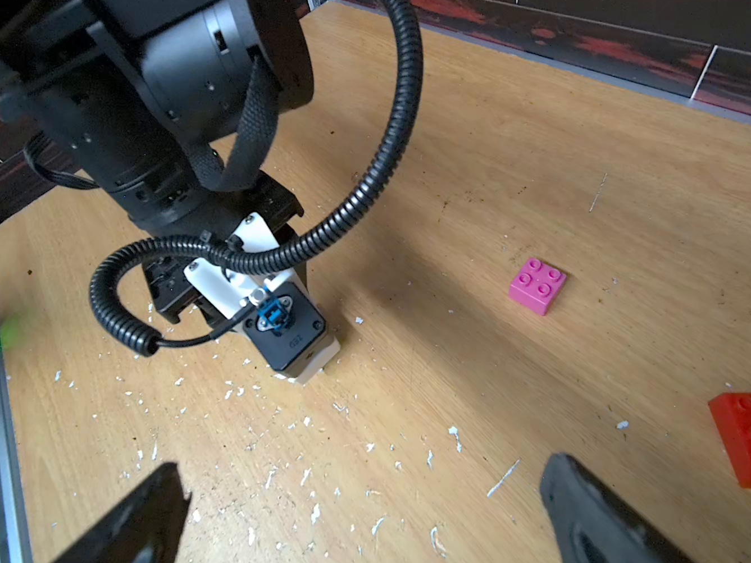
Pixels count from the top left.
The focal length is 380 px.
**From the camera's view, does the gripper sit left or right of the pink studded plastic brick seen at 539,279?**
Left

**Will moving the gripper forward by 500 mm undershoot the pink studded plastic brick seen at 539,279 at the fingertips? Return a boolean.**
False

